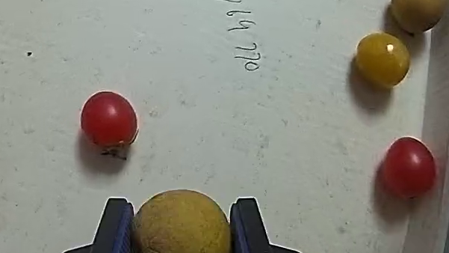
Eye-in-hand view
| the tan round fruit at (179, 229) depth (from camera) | 11 cm |
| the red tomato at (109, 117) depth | 15 cm |
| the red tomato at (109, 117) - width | 2 cm |
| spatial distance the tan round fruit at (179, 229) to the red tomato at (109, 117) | 6 cm |
